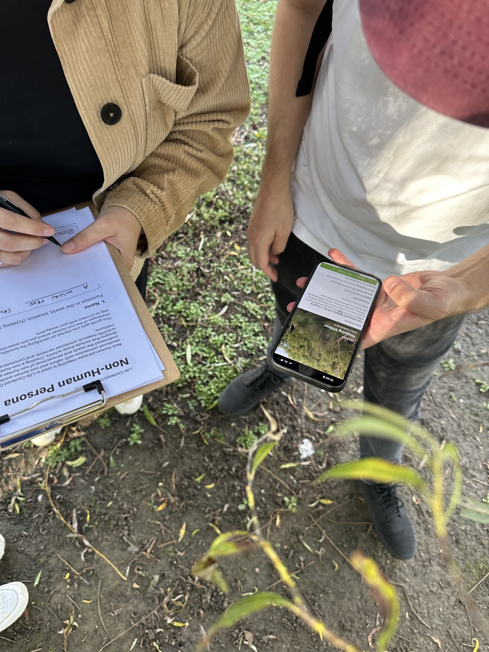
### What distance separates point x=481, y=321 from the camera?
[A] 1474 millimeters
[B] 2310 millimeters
A

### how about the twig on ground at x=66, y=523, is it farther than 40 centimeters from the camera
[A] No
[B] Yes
B

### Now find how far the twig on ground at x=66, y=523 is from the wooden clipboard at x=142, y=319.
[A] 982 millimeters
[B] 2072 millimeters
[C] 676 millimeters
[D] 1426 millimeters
C

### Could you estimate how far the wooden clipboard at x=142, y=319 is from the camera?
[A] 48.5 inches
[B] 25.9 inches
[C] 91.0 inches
B

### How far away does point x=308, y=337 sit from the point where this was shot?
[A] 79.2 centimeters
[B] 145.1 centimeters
A

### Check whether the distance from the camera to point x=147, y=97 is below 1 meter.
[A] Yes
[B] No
A

